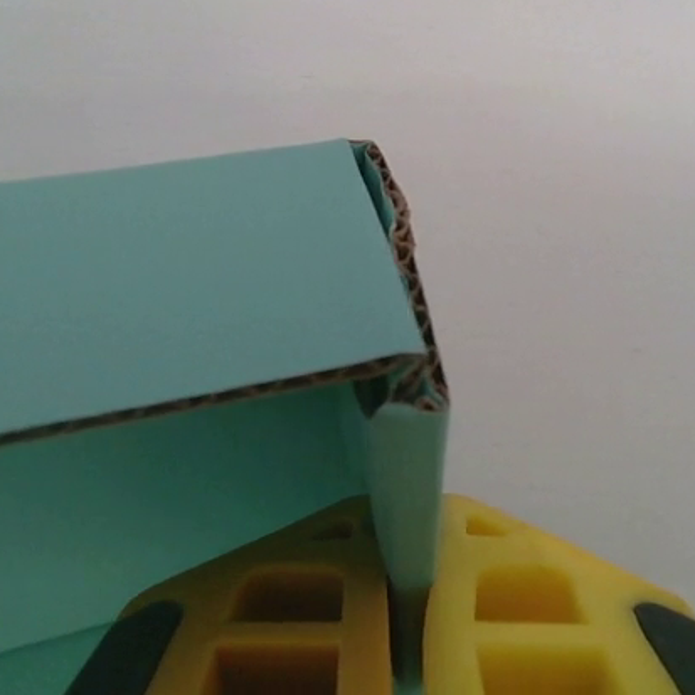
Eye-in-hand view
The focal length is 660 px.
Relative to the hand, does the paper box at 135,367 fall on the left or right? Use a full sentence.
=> Relative to my fingers, the paper box at 135,367 is on my left.
